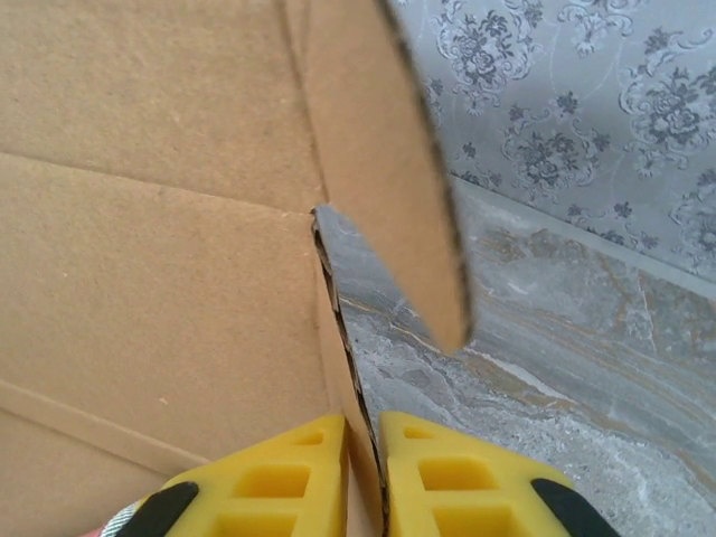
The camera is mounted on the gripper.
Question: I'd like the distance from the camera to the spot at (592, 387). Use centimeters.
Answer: The camera is 25.1 centimeters from the spot at (592, 387).

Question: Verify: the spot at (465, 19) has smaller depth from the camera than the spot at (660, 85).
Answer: no

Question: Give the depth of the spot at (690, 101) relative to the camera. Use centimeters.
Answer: Maybe 22.2 centimeters.

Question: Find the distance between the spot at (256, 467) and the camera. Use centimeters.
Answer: 7.1 centimeters or so.

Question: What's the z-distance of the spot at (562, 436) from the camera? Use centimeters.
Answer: Depth: 23.9 centimeters.

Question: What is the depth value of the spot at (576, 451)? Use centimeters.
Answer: It's roughly 23.4 centimeters from the lens.

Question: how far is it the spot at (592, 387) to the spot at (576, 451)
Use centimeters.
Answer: I'd say 3.8 centimeters.

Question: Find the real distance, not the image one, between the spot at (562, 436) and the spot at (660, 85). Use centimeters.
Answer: Around 19.4 centimeters, point to point.

